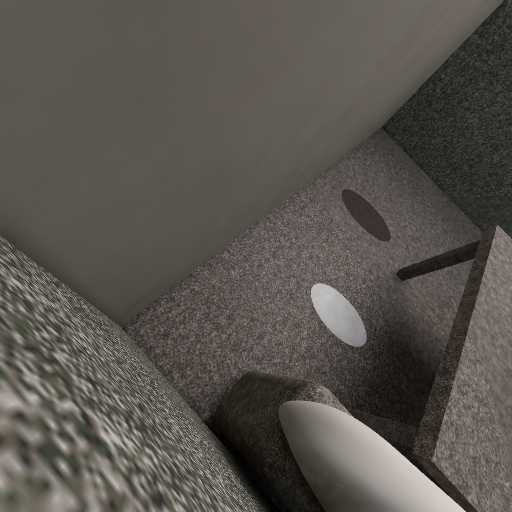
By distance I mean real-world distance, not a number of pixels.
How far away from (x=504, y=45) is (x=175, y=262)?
3.531m

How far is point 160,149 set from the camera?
1.386 feet

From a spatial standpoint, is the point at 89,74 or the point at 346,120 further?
the point at 346,120

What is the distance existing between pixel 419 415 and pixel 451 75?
10.957 feet

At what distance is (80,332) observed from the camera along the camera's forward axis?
303 mm

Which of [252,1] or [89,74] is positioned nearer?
[89,74]

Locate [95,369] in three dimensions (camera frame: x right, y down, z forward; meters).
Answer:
(-0.158, 0.112, 0.234)

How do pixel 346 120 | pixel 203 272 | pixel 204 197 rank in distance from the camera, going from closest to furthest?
pixel 204 197 → pixel 346 120 → pixel 203 272

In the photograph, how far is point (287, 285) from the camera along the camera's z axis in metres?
1.812

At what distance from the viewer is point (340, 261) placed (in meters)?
2.091

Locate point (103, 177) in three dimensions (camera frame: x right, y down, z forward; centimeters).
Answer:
(-24.3, -12.5, 37.8)

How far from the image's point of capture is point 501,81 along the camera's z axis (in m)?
2.347

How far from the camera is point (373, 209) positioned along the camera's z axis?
8.271ft

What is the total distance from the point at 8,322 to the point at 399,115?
155.76 inches

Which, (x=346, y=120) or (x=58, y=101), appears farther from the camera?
(x=346, y=120)

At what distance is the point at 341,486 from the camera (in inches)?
18.56

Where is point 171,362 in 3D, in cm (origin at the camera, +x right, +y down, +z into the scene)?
(-48.3, 60.8, 135.7)

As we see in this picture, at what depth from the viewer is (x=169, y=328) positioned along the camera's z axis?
1.417 meters

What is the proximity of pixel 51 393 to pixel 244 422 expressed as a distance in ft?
3.214

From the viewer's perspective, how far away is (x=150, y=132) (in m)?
0.375

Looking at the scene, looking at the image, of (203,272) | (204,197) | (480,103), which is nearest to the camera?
(204,197)

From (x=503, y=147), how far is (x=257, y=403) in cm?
362.3

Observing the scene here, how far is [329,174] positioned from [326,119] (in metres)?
1.546
